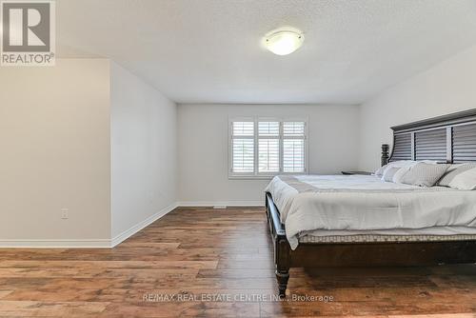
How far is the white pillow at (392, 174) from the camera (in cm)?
335.2
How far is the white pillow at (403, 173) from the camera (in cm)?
306.0
